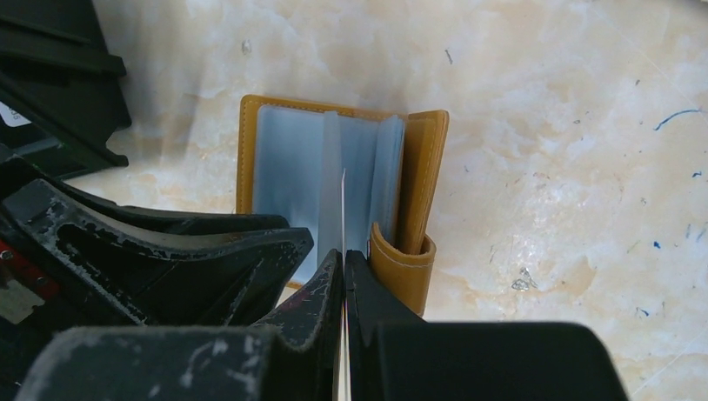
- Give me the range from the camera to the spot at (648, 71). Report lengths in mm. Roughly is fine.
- Approximately 164 mm
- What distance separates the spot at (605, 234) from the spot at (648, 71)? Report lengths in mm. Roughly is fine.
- Approximately 75 mm
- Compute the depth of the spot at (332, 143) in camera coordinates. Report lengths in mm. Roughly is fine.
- Approximately 190 mm
